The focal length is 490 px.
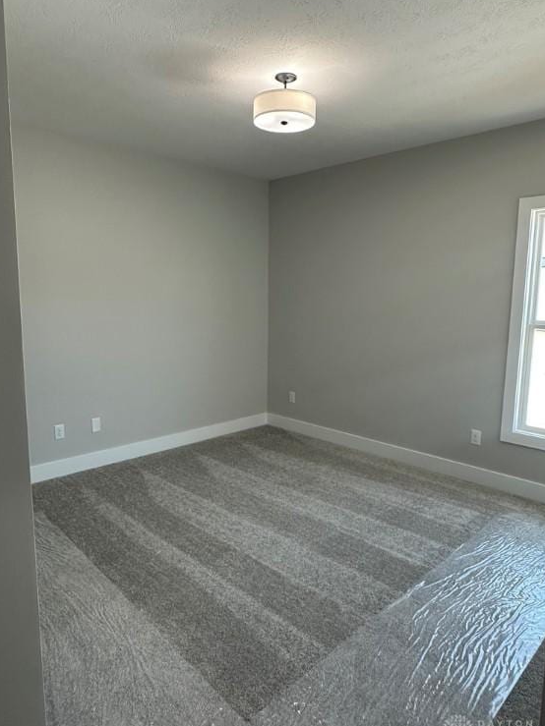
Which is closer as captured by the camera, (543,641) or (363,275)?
(543,641)

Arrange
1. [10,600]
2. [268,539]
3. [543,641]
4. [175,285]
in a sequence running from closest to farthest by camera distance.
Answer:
[10,600]
[543,641]
[268,539]
[175,285]

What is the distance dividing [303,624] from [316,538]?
2.51 feet

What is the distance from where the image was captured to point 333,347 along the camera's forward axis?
15.1 feet

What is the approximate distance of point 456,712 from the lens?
1685 millimetres

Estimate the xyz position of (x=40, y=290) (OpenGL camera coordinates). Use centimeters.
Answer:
(-169, 53, -355)

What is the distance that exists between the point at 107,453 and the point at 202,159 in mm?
2613

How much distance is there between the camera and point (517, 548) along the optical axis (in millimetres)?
2779

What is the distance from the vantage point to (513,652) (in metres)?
1.98

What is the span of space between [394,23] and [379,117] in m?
1.15

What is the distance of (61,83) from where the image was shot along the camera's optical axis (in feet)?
8.62

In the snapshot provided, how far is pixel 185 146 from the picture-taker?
378cm

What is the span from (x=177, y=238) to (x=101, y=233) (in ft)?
2.27

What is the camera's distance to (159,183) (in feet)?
13.5

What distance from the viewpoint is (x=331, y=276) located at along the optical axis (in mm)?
4553

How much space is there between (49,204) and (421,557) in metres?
3.42

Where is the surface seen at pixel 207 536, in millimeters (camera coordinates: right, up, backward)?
(-385, -1027, -2865)

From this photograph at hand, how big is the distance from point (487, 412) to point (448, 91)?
7.15 ft

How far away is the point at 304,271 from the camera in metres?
4.76

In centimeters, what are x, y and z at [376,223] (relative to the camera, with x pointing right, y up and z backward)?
(89, 120, -416)

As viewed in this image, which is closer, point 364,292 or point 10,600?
point 10,600

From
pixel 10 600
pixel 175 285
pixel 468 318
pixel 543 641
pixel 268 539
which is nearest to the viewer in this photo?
pixel 10 600

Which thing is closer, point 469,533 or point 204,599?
point 204,599
